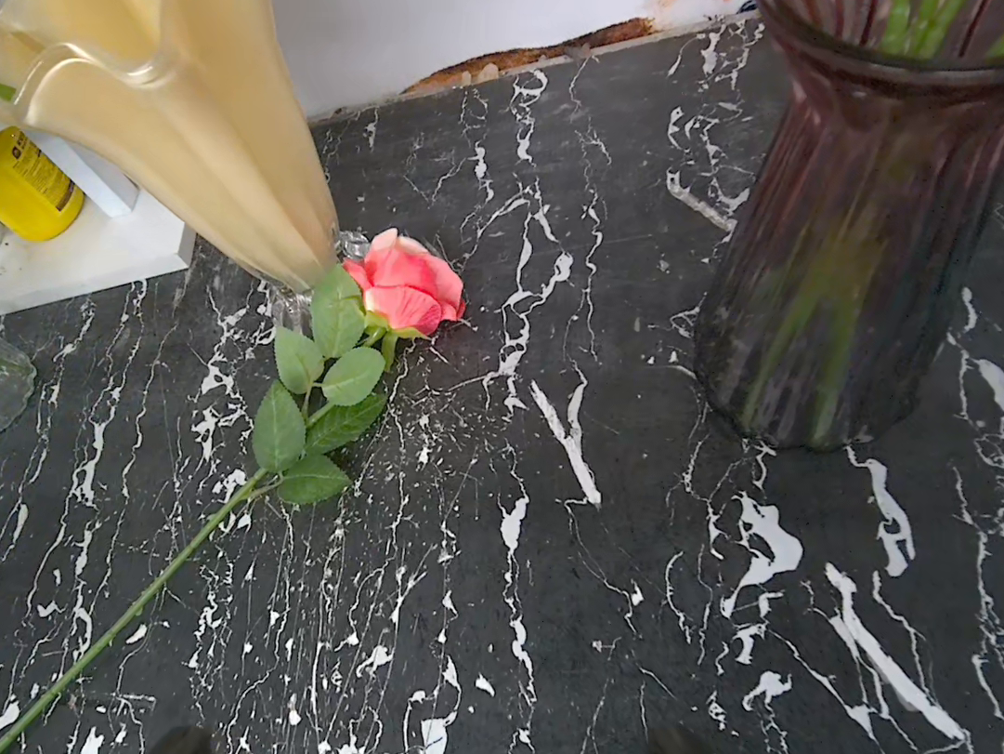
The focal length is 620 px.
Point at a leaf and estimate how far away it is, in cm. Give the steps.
Position in the image: (279, 431)
Edges: (278, 382), (278, 471)
Size in pixels = 471 − 382 = 89 px
Actual size ≈ 5.3 cm
Distance = focal length × actual size ÷ size in pixels = 620 × 5.3 ÷ 89 = 36.9 cm
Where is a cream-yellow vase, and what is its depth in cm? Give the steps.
Position in the image: (93, 68)
Edges: (28, 126), (286, 69)
Size in pixels = √((286 − 28)² + (126 − 69)²) = 264 px
Actual size ≈ 11.6 cm
Distance = focal length × actual size ÷ size in pixels = 620 × 11.6 ÷ 264 = 27.2 cm
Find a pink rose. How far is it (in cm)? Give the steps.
Position in the image: (409, 284)
Edges: (372, 242), (438, 326)
Size in pixels = √((438 − 372)² + (326 − 242)²) = 107 px
Actual size ≈ 6.5 cm
Distance = focal length × actual size ÷ size in pixels = 620 × 6.5 ÷ 107 = 37.7 cm
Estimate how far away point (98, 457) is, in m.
0.469
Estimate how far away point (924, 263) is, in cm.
21.4
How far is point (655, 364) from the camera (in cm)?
36.0
